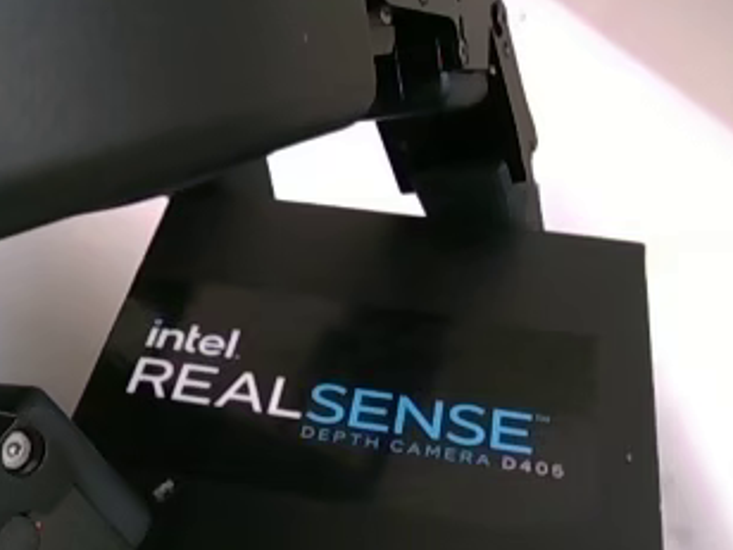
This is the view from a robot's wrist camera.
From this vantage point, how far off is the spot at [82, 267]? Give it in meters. The spot at [82, 267] sits about 0.228 m away.
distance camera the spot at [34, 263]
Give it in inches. Roughly 8.6 in.
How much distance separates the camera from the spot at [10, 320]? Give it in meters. The camera is 0.206 m from the spot at [10, 320].
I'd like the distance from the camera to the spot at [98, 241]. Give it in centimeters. The camera is 23.5 cm from the spot at [98, 241].
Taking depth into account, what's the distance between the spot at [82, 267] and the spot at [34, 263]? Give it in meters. I'd say 0.012 m.
